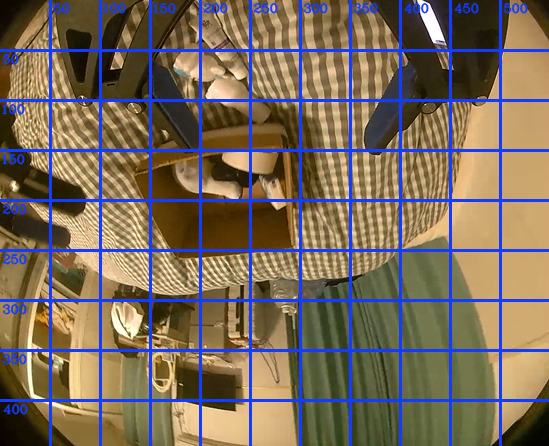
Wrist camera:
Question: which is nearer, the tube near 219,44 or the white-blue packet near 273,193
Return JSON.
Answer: {"value": "tube"}

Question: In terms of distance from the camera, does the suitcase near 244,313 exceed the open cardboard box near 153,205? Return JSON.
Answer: {"value": true}

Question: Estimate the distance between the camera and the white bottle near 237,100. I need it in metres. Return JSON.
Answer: {"value_m": 0.268}

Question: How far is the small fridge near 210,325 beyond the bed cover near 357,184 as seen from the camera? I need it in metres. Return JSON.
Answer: {"value_m": 1.422}

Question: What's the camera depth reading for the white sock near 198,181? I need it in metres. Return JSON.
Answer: {"value_m": 0.309}

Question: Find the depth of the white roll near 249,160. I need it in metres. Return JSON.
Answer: {"value_m": 0.271}

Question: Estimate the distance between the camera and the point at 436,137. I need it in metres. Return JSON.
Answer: {"value_m": 0.281}

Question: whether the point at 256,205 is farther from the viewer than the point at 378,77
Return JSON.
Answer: {"value": true}

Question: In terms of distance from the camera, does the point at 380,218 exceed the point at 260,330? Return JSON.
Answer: {"value": false}

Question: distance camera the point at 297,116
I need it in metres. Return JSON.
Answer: {"value_m": 0.276}

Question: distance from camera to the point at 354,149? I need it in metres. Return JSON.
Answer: {"value_m": 0.280}

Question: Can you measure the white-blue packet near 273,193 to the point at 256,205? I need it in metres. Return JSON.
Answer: {"value_m": 0.109}

